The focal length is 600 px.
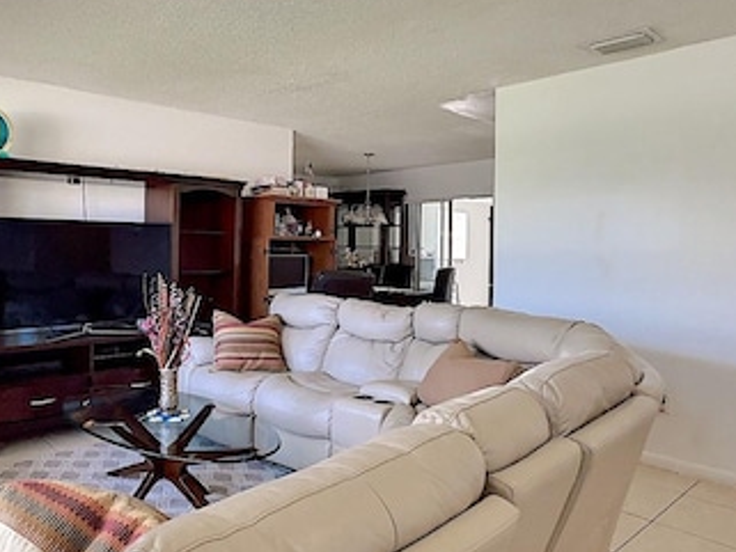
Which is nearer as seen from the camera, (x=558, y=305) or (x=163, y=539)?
(x=163, y=539)

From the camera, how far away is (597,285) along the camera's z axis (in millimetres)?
3904

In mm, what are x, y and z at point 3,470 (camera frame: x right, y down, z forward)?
(-2005, 1063, 3179)

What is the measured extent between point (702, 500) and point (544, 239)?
5.73 feet

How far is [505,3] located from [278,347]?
8.00 ft

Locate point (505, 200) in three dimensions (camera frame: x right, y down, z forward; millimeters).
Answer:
(954, -542, 4298)

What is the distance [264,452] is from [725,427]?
8.31 ft

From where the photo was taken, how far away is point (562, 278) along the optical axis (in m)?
4.06

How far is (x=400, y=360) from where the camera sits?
11.8 ft

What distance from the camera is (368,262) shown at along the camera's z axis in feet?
28.4

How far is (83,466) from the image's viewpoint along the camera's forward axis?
3267 millimetres

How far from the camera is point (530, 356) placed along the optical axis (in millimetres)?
3084

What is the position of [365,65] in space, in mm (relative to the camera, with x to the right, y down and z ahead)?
(-29, -1313, 3680)

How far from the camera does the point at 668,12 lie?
296cm

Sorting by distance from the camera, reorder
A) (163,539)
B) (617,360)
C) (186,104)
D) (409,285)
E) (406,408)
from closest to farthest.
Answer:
(163,539)
(617,360)
(406,408)
(186,104)
(409,285)

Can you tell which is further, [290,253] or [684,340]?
[290,253]

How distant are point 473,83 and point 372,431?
2.52 metres

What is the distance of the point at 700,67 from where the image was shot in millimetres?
3454

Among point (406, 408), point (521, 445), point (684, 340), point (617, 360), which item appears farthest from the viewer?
point (684, 340)

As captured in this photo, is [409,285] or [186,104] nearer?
[186,104]

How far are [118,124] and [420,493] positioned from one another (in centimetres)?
423

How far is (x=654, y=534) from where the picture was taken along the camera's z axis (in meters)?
2.80

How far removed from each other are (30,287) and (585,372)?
136 inches
